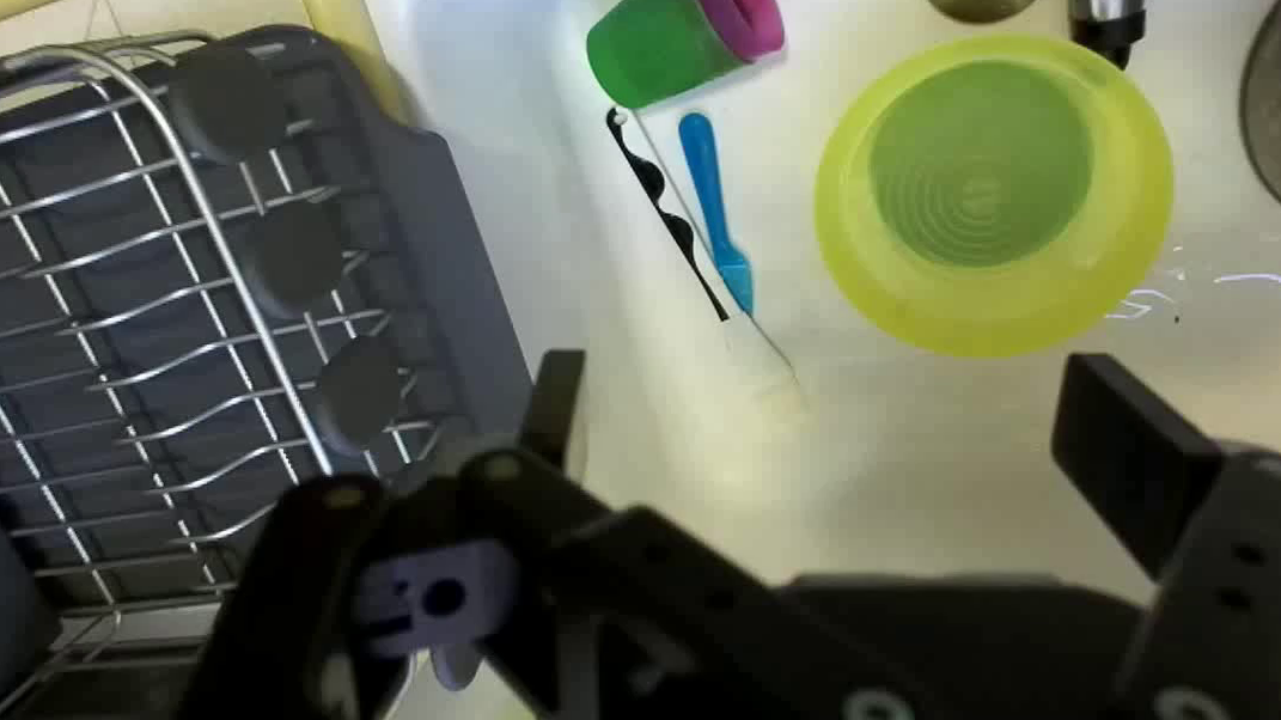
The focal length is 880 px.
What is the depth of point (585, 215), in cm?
59.7
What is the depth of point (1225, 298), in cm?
54.2
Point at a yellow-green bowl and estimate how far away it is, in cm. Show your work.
Position in the image: (987, 307)
Edge pixels: (993, 36), (993, 357)
Size in pixels = 357 - 36 = 321 px
Real size ≈ 18.2 cm
Depth = focal length · real size / size in pixels = 880 · 18.2 / 321 = 49.9 cm
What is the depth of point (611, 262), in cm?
60.9
